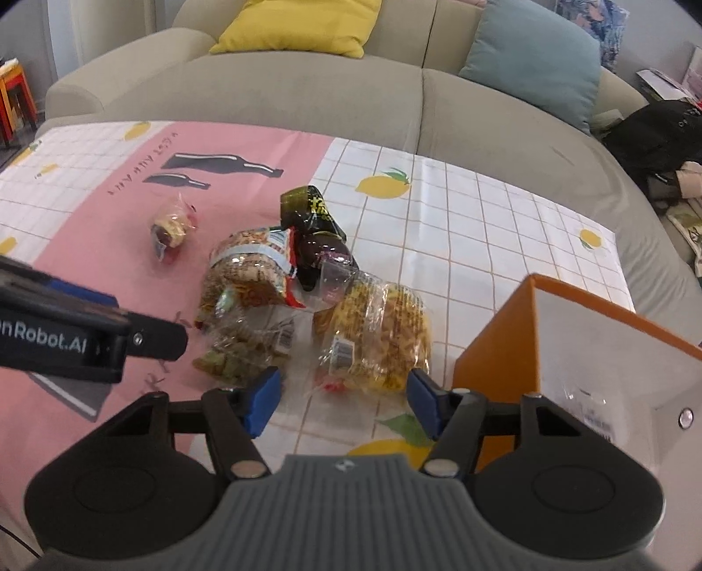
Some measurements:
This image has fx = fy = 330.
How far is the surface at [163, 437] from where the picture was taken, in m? Close to 0.062 metres.
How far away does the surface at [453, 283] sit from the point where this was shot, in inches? Depth: 11.9 inches.
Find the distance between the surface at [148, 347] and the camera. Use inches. I'd say 4.2 inches.
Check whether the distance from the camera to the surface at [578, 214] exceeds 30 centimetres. yes
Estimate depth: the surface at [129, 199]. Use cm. Roughly 32.2 centimetres from the viewpoint.
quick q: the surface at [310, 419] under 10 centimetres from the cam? no
